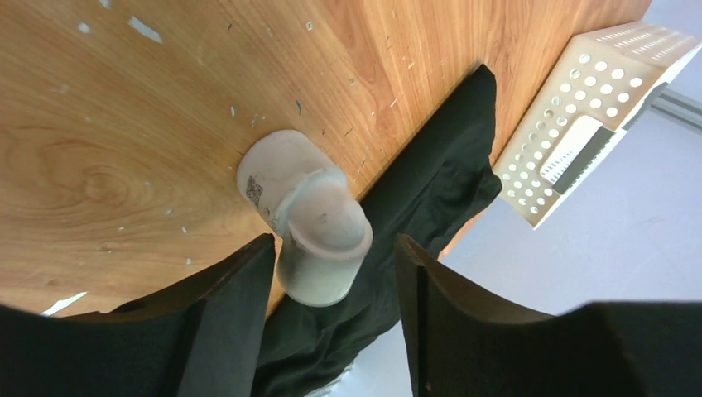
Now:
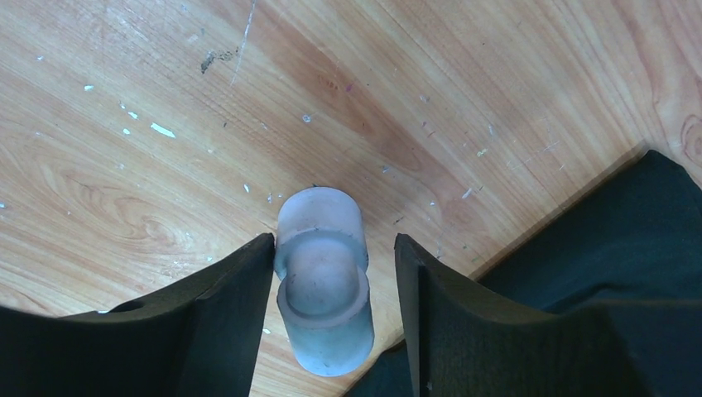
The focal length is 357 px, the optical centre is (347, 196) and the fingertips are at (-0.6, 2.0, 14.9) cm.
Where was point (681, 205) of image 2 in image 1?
[492, 102]
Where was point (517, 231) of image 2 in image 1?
[410, 131]
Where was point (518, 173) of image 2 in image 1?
[423, 83]
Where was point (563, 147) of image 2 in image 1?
[447, 62]
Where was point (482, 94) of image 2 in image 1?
[425, 14]
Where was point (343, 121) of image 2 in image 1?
[336, 32]
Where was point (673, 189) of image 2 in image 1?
[489, 90]
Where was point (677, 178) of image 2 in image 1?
[493, 83]
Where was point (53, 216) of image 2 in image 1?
out of view
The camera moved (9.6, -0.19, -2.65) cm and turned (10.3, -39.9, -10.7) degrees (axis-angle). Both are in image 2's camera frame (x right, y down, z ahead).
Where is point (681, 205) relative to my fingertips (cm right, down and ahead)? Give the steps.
Same point in image 1: (492, 102)
Lens distortion: small
Without the rotation = (492, 102) rotated by (-10.3, 39.9, 10.7) degrees = (1028, 207)
Disparity in x = 1028 − 681 = 347 px
Pixels from centre = 1028 − 347 = 681 px
Depth = (focal length × move right − pixels from centre × move ahead) ÷ disparity = (357 × 9.6 − 681 × (-2.65)) ÷ 347 = (3427.2 − (-1804.65)) ÷ 347 = 5231.85 ÷ 347 = 15.1 cm
Right of the camera ≈ 14.3 cm
Down from the camera ≈ 0.4 cm
From the fingertips = (right, down, depth) − fingertips = (14.3, 0.4, 15.1) − (-0.6, 2.0, 14.9) = (14.9, -1.6, 0.2) cm
Would the fingertips close on that exact spot? no
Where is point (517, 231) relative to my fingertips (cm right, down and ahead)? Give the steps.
Same point in image 1: (410, 131)
Lens distortion: small
Without the rotation = (410, 131) rotated by (-10.3, 39.9, 10.7) degrees = (778, 233)
Disparity in x = 778 − 517 = 261 px
Pixels from centre = 778 − 347 = 431 px
Depth = (focal length × move right − pixels from centre × move ahead) ÷ disparity = (357 × 9.6 − 431 × (-2.65)) ÷ 261 = (3427.2 − (-1142.15)) ÷ 261 = 4569.35 ÷ 261 = 17.5 cm
Right of the camera = (x − centre x) × depth ÷ focal length = (517 − 347) × 17.5 ÷ 357 = 8.3 cm
Down from the camera = (y − centre y) × depth ÷ focal length = (231 − 196) × 17.5 ÷ 357 = 1.7 cm
From the fingertips = (right, down, depth) − fingertips = (8.3, 1.7, 17.5) − (-0.6, 2.0, 14.9) = (8.9, -0.3, 2.6) cm
Would the fingertips close on that exact spot? no
